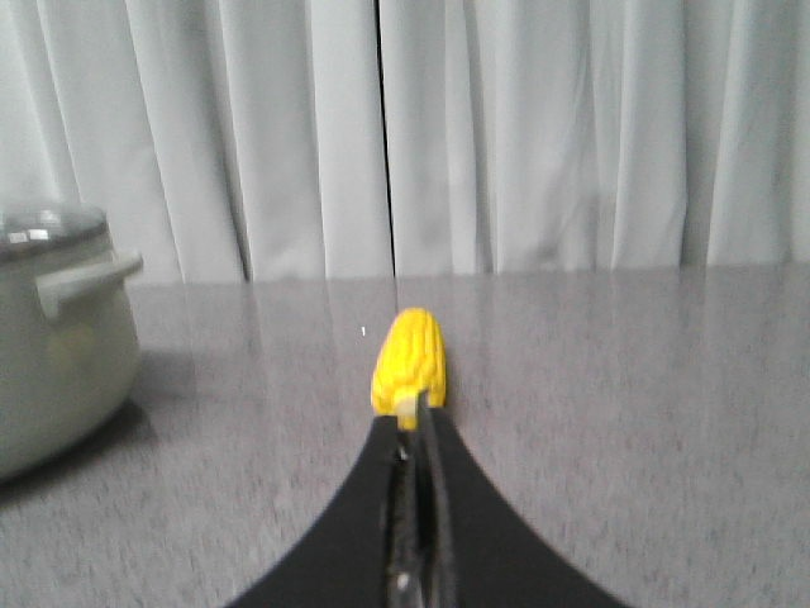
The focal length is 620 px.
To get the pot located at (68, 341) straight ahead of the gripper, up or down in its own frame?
To aim directly at the pot located at (68, 341), the end effector must shift, in its own frame, down.
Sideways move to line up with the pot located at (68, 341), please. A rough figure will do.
Taken left-right from the claw, the pot located at (68, 341) is located 21 cm to the left.
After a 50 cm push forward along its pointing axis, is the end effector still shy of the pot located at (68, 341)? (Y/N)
N
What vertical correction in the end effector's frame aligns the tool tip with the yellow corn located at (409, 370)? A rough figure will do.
The TCP, moving up or down in the gripper's frame to center on the yellow corn located at (409, 370), needs to go 12 cm down.
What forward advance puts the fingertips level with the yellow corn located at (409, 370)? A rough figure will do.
The along-axis distance from the fingertips to the yellow corn located at (409, 370) works out to 26 cm.
